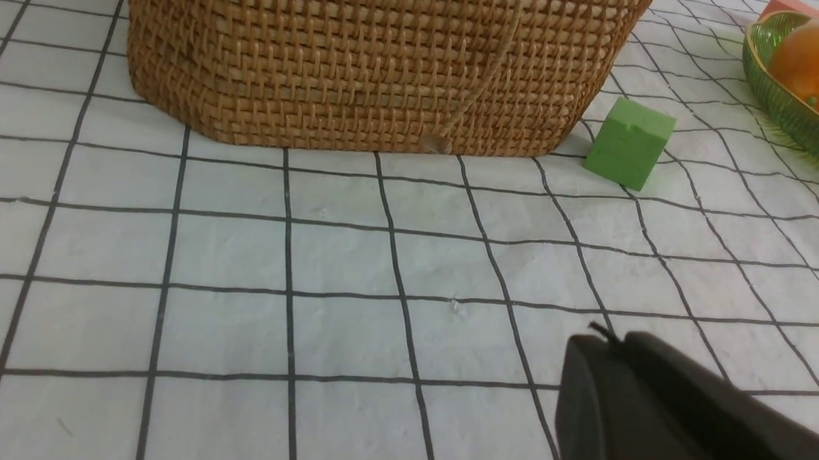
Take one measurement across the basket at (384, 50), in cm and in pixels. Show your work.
Physical span ≈ 25.3 cm
Opposite edges: (127, 52), (618, 52)
Apparent span = 618 - 127 = 491 px
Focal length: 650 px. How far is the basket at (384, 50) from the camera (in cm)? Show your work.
Distance = focal length * physical span / apparent span = 650 * 25.3 / 491 = 33.5 cm
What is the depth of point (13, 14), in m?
0.366
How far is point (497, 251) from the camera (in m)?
0.314
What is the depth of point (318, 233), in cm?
29.5
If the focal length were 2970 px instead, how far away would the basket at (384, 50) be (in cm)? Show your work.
Distance = focal length * physical span / apparent span = 2970 * 25.3 / 491 = 153.0 cm
